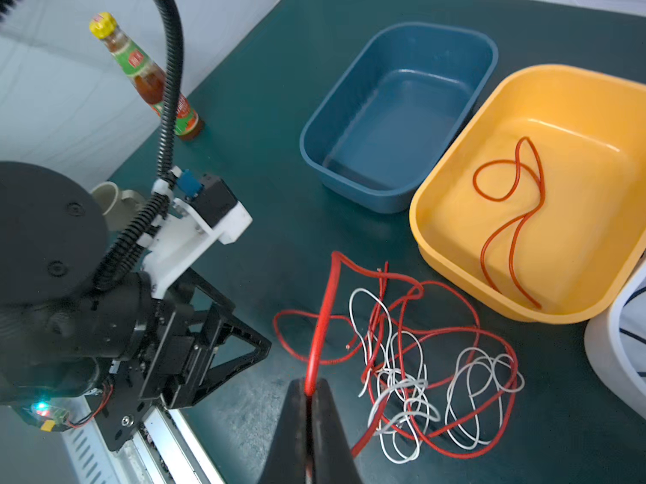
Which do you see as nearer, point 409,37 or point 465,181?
point 465,181

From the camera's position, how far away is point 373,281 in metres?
0.339

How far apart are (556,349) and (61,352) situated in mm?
379

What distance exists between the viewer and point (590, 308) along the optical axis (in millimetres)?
236

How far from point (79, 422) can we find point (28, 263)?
340 mm

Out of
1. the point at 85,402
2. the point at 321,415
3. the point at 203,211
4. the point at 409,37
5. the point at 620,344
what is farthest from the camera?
the point at 409,37

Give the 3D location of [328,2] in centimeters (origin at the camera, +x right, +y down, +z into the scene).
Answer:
(1.0, -46.2, 58.5)

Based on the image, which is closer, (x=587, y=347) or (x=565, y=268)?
(x=587, y=347)

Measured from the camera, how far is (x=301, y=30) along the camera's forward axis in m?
0.569

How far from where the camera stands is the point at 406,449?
0.893 feet

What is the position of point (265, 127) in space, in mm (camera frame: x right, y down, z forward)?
(-98, -181, 478)

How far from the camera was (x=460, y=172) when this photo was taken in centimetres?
35.3

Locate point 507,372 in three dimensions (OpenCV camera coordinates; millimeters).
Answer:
(168, 112, 281)

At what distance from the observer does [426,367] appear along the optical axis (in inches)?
11.61

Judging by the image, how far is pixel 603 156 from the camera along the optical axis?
0.341m

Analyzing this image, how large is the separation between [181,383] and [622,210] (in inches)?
16.80

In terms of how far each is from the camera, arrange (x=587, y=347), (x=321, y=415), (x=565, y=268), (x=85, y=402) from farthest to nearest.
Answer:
(x=85, y=402)
(x=565, y=268)
(x=587, y=347)
(x=321, y=415)

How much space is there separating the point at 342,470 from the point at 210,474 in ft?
1.028

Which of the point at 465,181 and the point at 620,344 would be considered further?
the point at 465,181

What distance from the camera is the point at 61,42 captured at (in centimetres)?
39.8

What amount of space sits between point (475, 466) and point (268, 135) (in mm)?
458

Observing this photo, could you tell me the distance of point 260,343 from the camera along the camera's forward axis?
0.832 ft

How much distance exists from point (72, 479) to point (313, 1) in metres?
0.828
